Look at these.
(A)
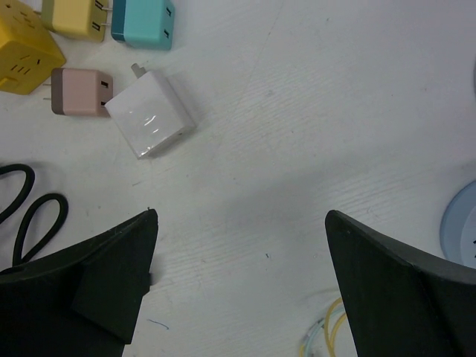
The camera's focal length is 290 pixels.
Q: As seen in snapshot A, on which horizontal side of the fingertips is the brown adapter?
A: left
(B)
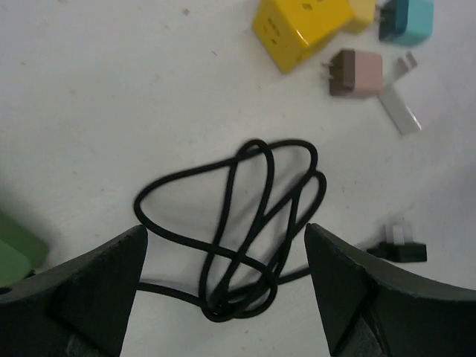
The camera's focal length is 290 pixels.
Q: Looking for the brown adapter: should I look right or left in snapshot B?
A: right
